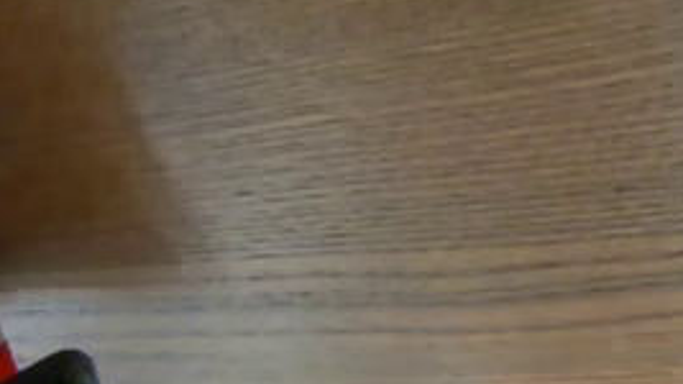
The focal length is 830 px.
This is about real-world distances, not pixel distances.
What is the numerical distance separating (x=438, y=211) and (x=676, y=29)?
0.069 m

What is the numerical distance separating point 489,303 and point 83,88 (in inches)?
4.16

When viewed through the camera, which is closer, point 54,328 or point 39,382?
point 39,382

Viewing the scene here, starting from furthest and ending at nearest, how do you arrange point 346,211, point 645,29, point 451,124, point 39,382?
point 346,211 > point 451,124 > point 645,29 > point 39,382

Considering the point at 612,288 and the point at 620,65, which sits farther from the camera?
the point at 612,288

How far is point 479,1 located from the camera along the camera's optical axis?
15.0 centimetres

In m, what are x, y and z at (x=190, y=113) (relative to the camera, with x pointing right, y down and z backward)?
(-0.032, -0.018, -0.192)

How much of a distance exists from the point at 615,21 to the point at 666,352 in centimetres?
9.1

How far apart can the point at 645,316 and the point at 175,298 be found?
124 mm

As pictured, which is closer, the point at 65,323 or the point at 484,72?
the point at 484,72

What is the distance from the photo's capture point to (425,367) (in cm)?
22.6

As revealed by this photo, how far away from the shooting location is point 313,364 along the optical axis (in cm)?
24.0

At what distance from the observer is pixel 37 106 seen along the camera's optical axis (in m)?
0.206

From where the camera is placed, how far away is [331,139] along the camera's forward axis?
0.604 feet

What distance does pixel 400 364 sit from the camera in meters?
0.228

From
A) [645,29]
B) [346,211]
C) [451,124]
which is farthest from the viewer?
[346,211]

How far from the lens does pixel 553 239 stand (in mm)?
182

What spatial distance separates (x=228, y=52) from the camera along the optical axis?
17.7 cm

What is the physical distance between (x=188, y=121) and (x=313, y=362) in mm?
81

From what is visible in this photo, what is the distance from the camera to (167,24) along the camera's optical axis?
17.8 centimetres

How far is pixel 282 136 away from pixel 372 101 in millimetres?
25

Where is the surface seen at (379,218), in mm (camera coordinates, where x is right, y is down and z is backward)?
(9, 6, -195)

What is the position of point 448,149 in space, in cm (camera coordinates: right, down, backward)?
(2.3, -0.9, -17.5)
